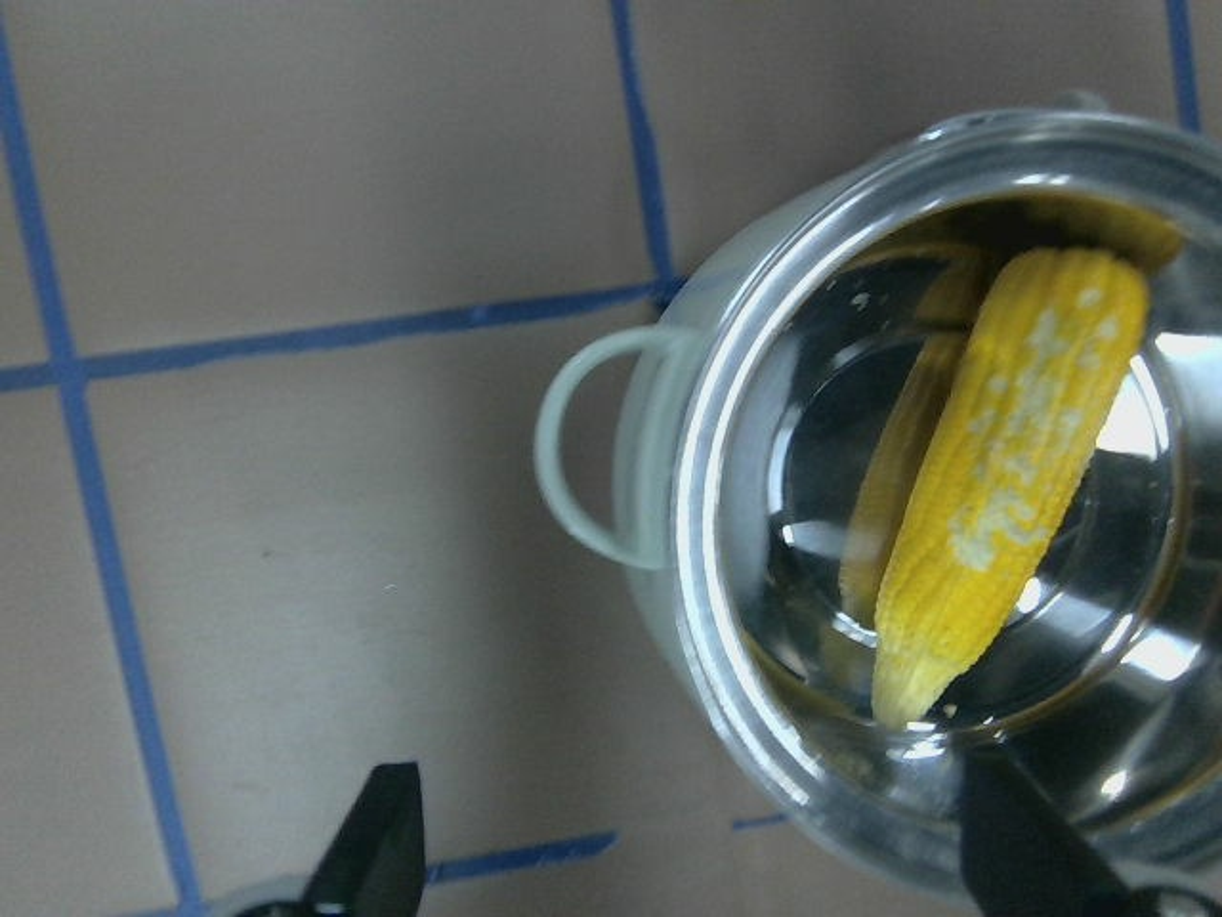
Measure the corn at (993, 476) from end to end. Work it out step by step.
Actual size ≈ 18.1 cm
Edge pixels: (885, 725), (1092, 251)
Size in pixels = √((1092 − 885)² + (725 − 251)²) = 517 px
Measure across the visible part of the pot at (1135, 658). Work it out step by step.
Actual size ≈ 21.1 cm
Edge pixels: (878, 157), (878, 868)
Size in pixels = 868 − 157 = 711 px
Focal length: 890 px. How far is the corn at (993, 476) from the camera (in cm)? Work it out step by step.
Distance from the camera = focal length × actual size / size in pixels = 890 × 18.1 / 517 = 31.2 cm
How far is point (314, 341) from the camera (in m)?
0.364
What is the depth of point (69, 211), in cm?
35.1
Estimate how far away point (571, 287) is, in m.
0.372
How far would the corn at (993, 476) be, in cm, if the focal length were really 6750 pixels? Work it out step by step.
Distance from the camera = focal length × actual size / size in pixels = 6750 × 18.1 / 517 = 236.3 cm
